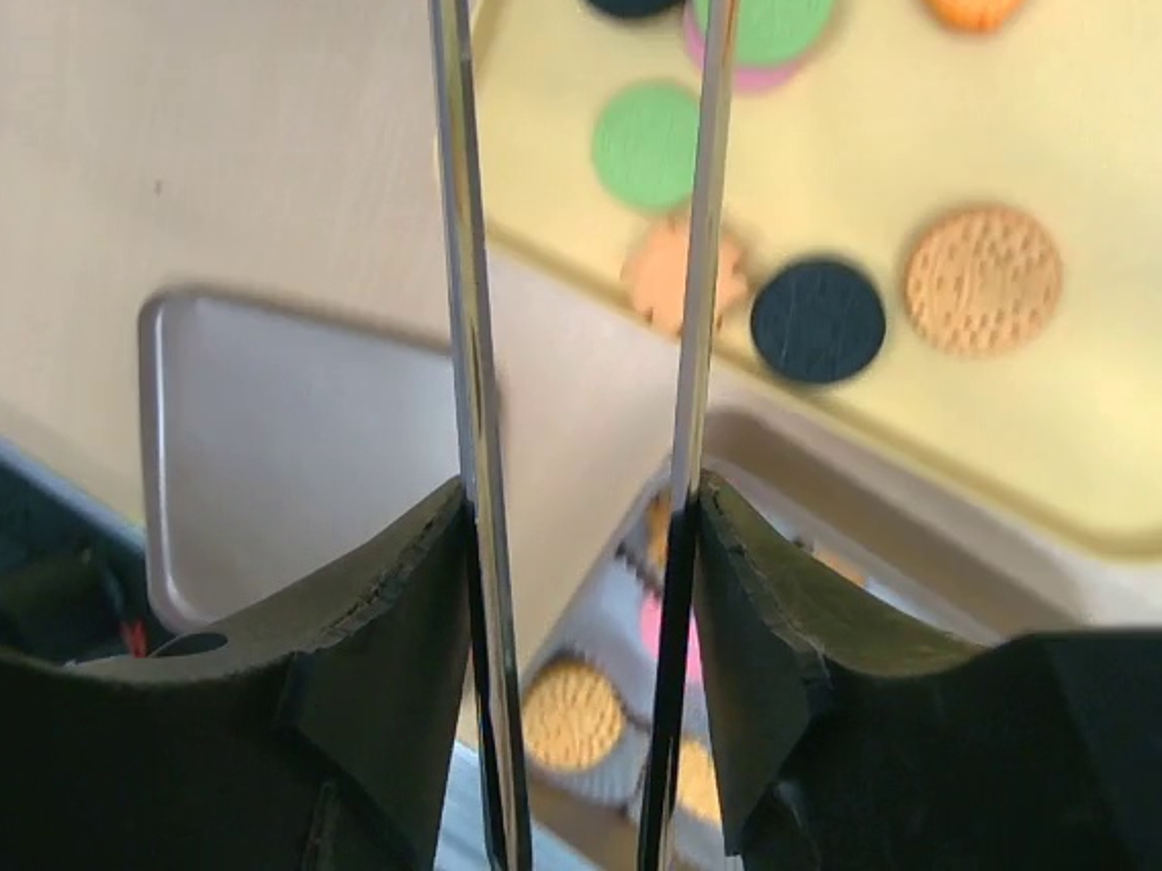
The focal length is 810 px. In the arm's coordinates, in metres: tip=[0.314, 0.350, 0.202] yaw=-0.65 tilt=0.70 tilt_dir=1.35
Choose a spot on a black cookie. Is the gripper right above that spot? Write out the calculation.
Black cookie: at (817, 317)
Where the gripper would land: (747, 333)
Gap right in the image ≈ 0.026 m
Gap up in the image ≈ 0.009 m
Image right, in the arm's axes = (cos(yaw), sin(yaw)) = (cos(-0.65), sin(-0.65)) = (0.796, -0.605)
Image up, in the arm's axes = (-sin(yaw), cos(yaw)) = (0.605, 0.796)
Move = gap right × image right + gap up × image up = 0.026 × (0.796, -0.605) + 0.009 × (0.605, 0.796) = (0.026, -0.009) m
Target = tip + move = (0.314, 0.350) + (0.026, -0.009) = (0.340, 0.341) m
Distance to move = √(0.026² + (-0.009)²) = 0.028 m
Lined up (within 0.02 m)? 0.028 ≥ 0.02, so no
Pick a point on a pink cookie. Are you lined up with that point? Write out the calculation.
Pink cookie: at (747, 78)
Where the gripper would land: (747, 333)
Gap right in the image ≈ -0.001 m
Gap up in the image ≈ 0.089 m
Image right, in the arm's axes = (cos(yaw), sin(yaw)) = (cos(-0.65), sin(-0.65)) = (0.796, -0.605)
Image up, in the arm's axes = (-sin(yaw), cos(yaw)) = (0.605, 0.796)
Move = gap right × image right + gap up × image up = -0.001 × (0.796, -0.605) + 0.089 × (0.605, 0.796) = (0.053, 0.071) m
Target = tip + move = (0.314, 0.350) + (0.053, 0.071) = (0.367, 0.421) m
Distance to move = √(0.053² + 0.071²) = 0.089 m
Lined up (within 0.02 m)? 0.089 ≥ 0.02, so no
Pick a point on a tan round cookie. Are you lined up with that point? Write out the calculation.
Tan round cookie: at (985, 272)
Where the gripper would land: (747, 333)
Gap right in the image ≈ 0.078 m
Gap up in the image ≈ 0.026 m
Image right, in the arm's axes = (cos(yaw), sin(yaw)) = (cos(-0.65), sin(-0.65)) = (0.796, -0.605)
Image up, in the arm's axes = (-sin(yaw), cos(yaw)) = (0.605, 0.796)
Move = gap right × image right + gap up × image up = 0.078 × (0.796, -0.605) + 0.026 × (0.605, 0.796) = (0.078, -0.026) m
Target = tip + move = (0.314, 0.350) + (0.078, -0.026) = (0.392, 0.324) m
Distance to move = √(0.078² + (-0.026)²) = 0.082 m
Lined up (within 0.02 m)? 0.082 ≥ 0.02, so no
